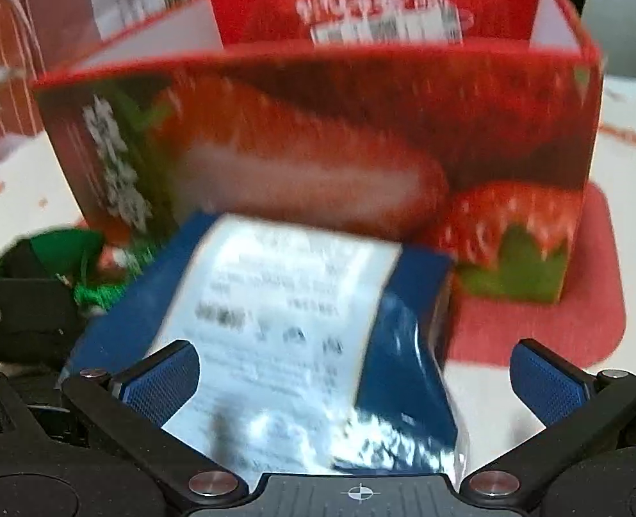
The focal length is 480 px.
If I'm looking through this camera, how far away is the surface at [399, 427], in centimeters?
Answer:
16 centimeters
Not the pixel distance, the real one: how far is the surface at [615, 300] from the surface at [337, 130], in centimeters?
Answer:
16 centimeters
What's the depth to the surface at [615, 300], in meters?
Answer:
0.21 meters
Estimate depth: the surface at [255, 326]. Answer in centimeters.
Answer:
20 centimeters
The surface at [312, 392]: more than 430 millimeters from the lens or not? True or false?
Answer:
false
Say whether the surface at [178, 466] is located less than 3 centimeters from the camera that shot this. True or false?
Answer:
false
